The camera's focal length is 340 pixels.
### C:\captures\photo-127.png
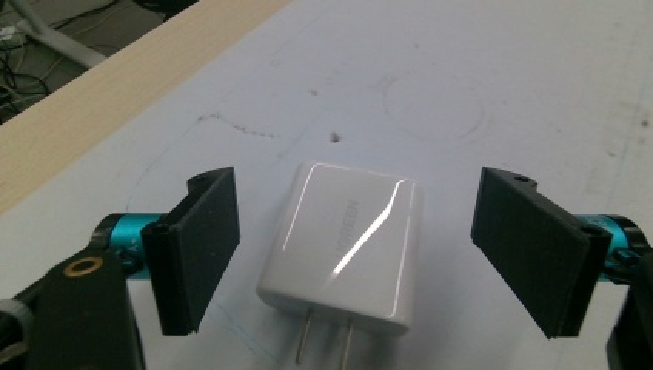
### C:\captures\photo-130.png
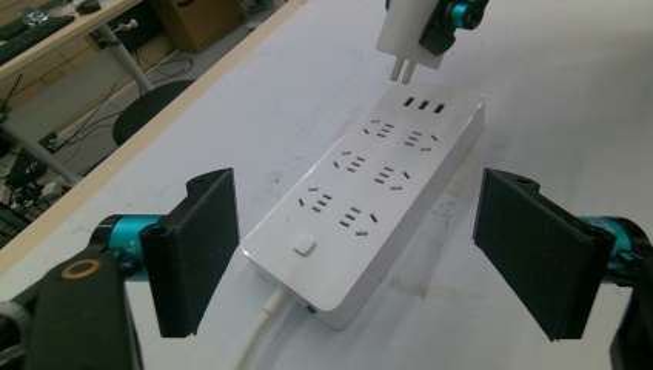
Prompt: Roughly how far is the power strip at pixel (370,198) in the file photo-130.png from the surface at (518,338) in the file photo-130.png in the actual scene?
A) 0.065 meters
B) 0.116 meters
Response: B

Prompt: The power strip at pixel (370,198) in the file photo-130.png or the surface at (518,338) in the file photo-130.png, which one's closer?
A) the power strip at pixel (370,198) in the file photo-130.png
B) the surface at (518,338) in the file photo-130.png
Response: B

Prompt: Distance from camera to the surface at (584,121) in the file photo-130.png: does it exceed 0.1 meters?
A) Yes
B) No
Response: A

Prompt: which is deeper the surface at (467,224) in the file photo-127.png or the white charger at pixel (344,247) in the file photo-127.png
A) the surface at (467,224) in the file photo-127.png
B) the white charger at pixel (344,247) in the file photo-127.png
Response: A

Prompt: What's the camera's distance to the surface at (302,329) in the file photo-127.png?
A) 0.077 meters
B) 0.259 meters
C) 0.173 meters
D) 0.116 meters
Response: D

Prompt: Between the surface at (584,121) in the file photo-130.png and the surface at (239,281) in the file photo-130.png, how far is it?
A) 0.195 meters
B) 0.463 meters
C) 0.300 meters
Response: C

